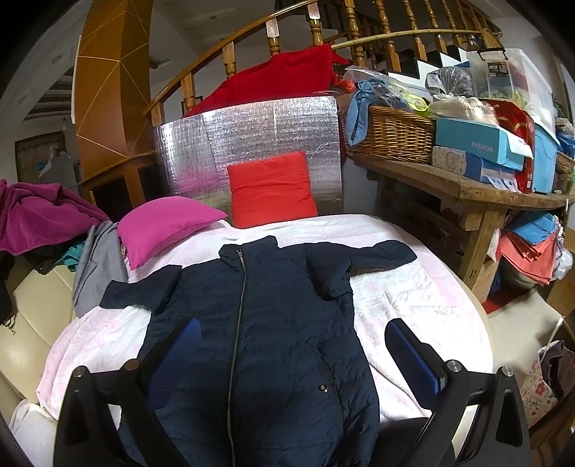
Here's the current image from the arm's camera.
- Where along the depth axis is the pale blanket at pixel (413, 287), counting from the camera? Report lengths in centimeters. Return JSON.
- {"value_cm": 47.4}
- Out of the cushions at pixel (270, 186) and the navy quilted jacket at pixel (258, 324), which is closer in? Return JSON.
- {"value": "navy quilted jacket"}
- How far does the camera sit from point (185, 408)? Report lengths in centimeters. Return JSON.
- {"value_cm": 25.9}
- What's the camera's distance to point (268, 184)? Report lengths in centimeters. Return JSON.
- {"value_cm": 101.9}
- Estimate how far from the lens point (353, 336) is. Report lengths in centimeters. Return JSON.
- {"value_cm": 35.4}
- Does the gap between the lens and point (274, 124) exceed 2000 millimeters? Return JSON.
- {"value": false}
